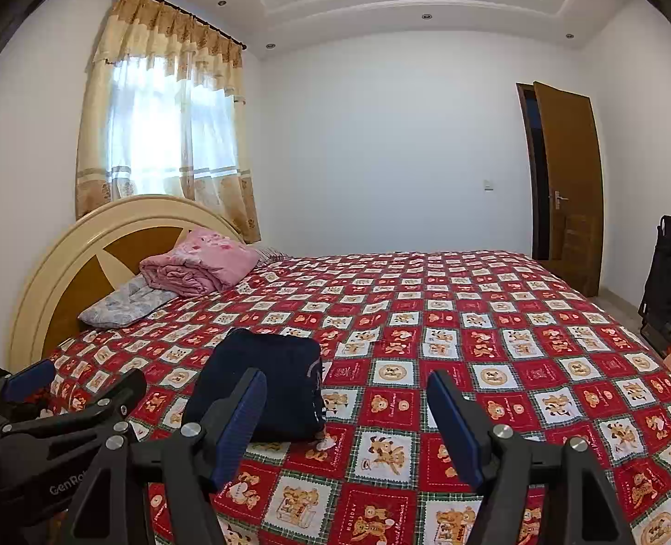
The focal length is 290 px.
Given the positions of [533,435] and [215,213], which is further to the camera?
[215,213]

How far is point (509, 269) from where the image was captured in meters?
1.015

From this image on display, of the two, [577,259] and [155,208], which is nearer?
[155,208]

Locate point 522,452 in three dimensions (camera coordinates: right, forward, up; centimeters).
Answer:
(6.1, 6.3, -5.7)

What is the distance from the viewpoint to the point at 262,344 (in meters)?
0.542

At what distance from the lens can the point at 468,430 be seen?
0.262ft

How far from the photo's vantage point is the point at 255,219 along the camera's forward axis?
7.480 ft

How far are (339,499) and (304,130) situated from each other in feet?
8.876

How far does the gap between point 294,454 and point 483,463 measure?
0.343 meters

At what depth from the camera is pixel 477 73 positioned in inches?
75.89

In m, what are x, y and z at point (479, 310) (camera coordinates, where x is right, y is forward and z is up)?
(0.403, 0.718, -0.099)

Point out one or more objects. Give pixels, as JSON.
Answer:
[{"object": "garment", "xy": [273, 387]}]

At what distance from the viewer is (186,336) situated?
75.4 cm

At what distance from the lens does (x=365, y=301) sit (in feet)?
3.010

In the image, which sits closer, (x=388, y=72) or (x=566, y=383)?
(x=566, y=383)

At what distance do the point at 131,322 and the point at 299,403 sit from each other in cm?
90.3

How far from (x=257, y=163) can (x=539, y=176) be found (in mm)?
2626

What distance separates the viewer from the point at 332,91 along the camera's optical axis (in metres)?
2.285
